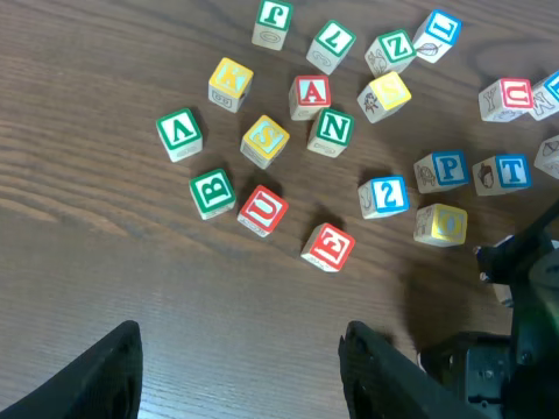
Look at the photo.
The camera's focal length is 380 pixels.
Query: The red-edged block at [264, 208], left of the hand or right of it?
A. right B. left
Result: A
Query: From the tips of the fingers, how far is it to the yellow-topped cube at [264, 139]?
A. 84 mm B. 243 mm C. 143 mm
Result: B
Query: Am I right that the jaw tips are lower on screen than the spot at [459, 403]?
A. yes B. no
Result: B
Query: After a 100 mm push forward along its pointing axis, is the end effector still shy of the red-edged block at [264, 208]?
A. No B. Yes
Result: B
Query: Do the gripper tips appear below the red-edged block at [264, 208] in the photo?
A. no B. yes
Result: B
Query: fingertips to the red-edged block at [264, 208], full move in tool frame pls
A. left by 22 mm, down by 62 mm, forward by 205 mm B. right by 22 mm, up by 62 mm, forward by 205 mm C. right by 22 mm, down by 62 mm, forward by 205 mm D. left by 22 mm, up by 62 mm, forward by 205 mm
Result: C
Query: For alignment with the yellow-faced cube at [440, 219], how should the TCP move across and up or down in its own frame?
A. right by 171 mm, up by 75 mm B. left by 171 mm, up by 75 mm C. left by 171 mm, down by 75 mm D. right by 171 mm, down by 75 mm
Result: D
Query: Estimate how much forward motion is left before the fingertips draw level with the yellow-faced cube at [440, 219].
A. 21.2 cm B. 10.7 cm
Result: A
